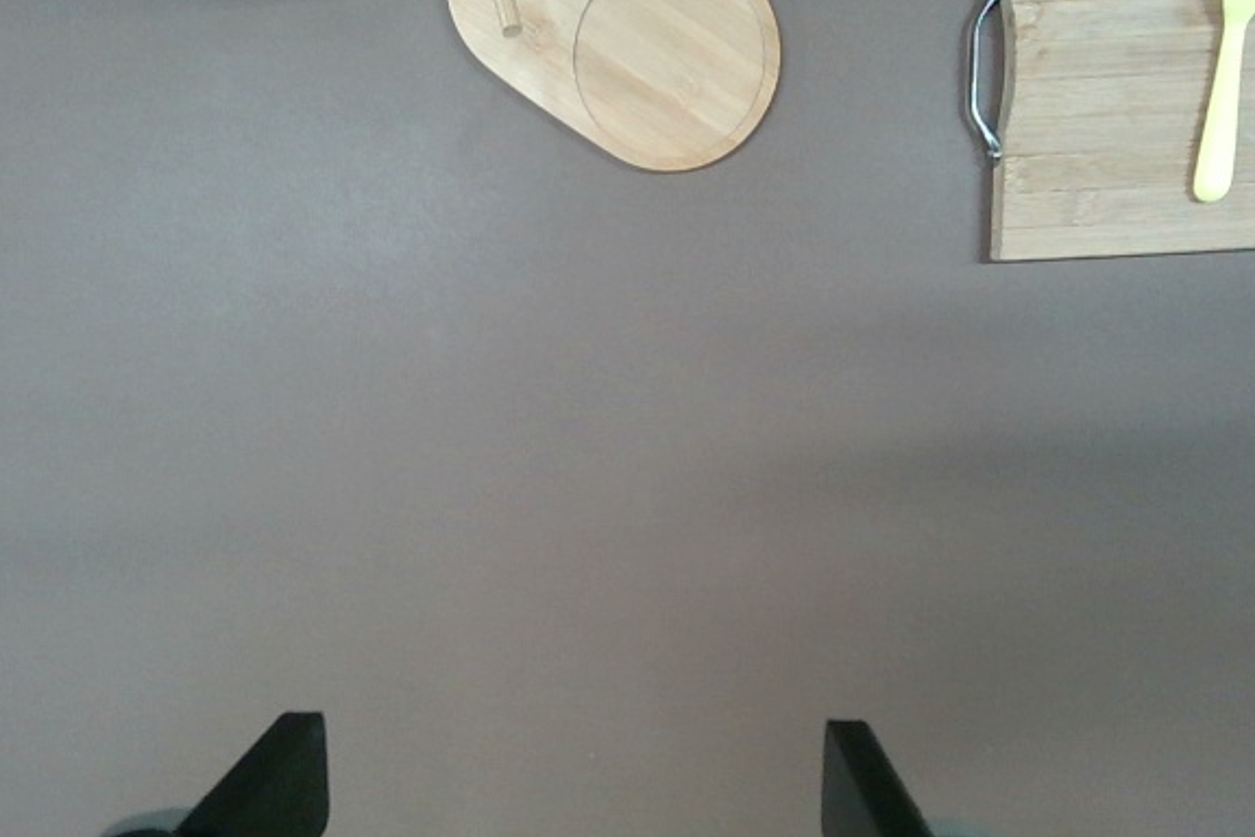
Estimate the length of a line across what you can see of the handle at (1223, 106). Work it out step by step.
True size ~ 10.0 cm
Edges: (1210, 200), (1235, 28)
Apparent size = sqrt((1235 - 1210)**2 + (200 - 28)**2) = 174 px
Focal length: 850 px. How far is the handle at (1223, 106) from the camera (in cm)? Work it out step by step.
Depth = focal length * true size / apparent size = 850 * 10.0 / 174 = 48.9 cm
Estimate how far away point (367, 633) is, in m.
0.617
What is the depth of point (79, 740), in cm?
63.5
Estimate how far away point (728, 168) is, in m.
0.547
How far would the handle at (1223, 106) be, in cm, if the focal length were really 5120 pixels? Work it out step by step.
Depth = focal length * true size / apparent size = 5120 * 10.0 / 174 = 294.3 cm
